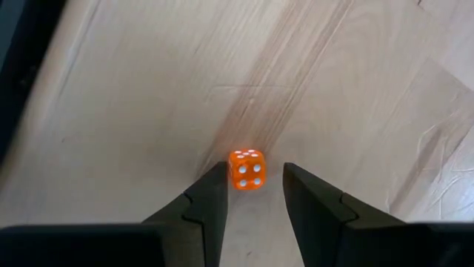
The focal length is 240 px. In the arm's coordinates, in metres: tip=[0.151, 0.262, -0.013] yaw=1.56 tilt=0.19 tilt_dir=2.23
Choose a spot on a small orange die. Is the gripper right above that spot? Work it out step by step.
Small orange die: pixel (246, 162)
Where the gripper would land: (259, 173)
Gap right in the image ≈ -0.008 m
Gap up in the image ≈ 0.009 m
Image right, in the arm's axes = (cos(yaw), sin(yaw)) = (cos(1.56), sin(1.56)) = (0.011, 1.000)
Image up, in the arm's axes = (-sin(yaw), cos(yaw)) = (-1.000, 0.011)
Move = gap right × image right + gap up × image up = -0.008 × (0.011, 1.000) + 0.009 × (-1.000, 0.011) = (-0.009, -0.008) m
Goal = tip + move = (0.151, 0.262) + (-0.009, -0.008) = (0.142, 0.254) m
Length of the move = √((-0.009)² + (-0.008)²) = 0.012 m
Lined up (within 0.02 m)? 0.012 < 0.02, so yes
